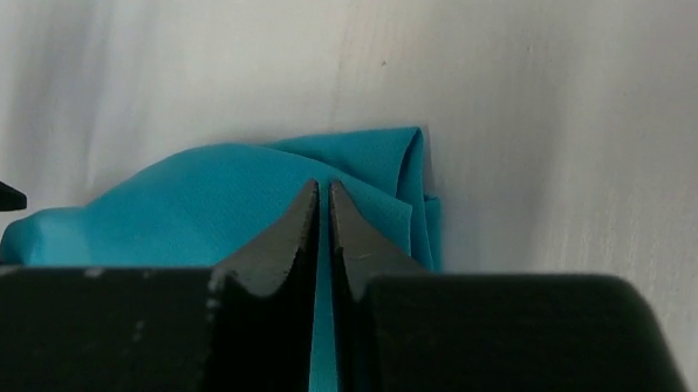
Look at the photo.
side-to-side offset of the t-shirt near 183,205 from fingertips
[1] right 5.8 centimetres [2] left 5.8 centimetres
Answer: 2
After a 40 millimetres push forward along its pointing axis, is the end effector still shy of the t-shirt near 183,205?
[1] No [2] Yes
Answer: 1
